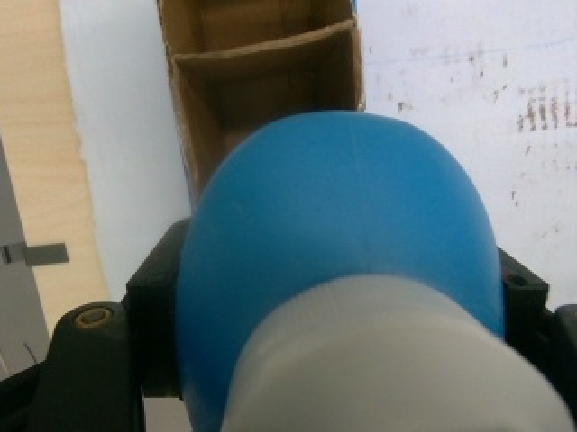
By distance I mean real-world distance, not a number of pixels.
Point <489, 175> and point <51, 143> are 43.7 centimetres apart.
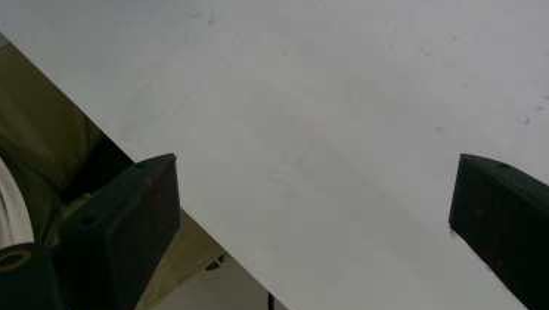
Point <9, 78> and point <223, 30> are 37.1 centimetres apart.
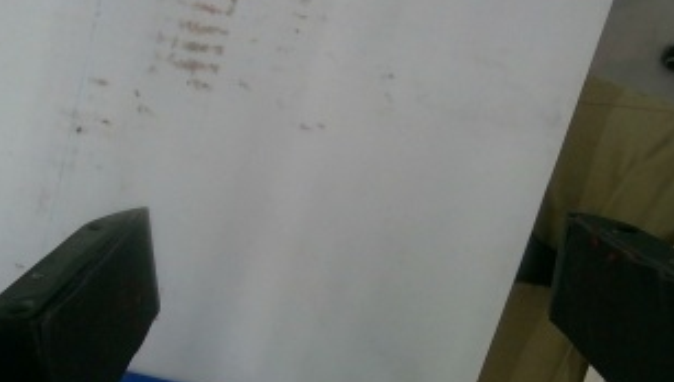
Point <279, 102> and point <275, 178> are 4.8 centimetres apart.
